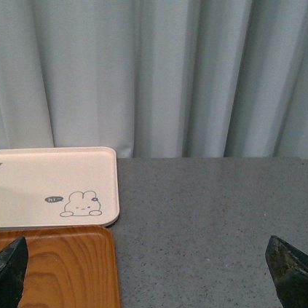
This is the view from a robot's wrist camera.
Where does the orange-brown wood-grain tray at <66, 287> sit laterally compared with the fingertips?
Left: 2.8 inches.
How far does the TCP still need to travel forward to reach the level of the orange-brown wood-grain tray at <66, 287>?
6.3 inches.
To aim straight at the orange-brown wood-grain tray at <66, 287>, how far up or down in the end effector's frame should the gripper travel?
Down: 8.7 inches.
